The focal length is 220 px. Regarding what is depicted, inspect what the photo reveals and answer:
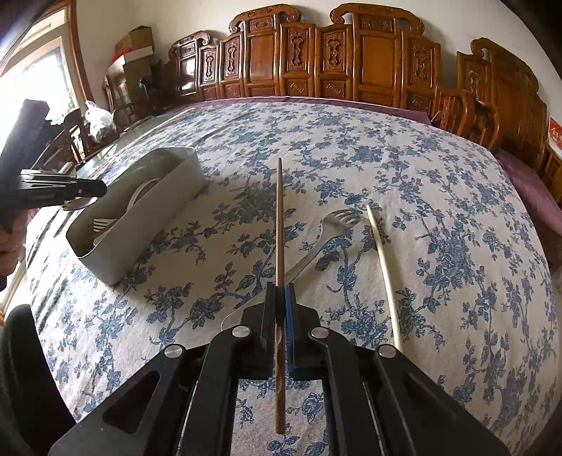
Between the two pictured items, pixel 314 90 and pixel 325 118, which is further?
pixel 314 90

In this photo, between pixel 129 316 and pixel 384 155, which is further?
pixel 384 155

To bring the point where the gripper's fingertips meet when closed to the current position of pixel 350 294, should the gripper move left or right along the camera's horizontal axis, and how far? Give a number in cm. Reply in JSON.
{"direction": "right", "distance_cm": 5.6}

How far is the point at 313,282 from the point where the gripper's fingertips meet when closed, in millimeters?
55

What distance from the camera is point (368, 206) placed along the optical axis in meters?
0.225

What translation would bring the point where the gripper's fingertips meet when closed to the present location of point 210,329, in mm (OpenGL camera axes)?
(-57, -38, -27)

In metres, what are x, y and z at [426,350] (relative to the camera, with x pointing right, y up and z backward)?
(0.114, -0.088, -0.122)

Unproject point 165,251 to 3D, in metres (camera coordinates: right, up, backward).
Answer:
(-0.127, -0.016, -0.217)

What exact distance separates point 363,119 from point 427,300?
0.445 m

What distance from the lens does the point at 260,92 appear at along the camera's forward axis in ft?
3.842

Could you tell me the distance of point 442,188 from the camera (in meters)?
0.244

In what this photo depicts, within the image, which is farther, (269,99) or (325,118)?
(269,99)

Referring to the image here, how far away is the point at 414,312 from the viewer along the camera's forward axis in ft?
0.476

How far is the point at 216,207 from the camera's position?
0.257m

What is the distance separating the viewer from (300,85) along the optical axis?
3.438 feet

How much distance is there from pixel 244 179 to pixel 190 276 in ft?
0.518

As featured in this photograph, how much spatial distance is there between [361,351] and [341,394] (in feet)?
0.091

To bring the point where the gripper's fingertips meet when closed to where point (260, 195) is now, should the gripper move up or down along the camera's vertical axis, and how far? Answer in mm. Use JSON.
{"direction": "up", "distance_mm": 87}

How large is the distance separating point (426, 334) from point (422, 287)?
0.142ft

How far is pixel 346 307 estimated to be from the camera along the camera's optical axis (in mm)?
159

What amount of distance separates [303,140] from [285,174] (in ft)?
0.398

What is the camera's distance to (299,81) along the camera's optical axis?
1.033 m

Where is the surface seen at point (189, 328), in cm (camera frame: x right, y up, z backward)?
(-7.5, -7.6, -15.8)

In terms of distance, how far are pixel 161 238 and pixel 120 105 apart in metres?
1.979

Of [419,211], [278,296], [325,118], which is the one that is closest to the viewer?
[278,296]

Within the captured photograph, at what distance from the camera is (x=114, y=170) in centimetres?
42.7

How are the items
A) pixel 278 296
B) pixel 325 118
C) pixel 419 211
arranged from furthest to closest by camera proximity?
pixel 325 118
pixel 419 211
pixel 278 296
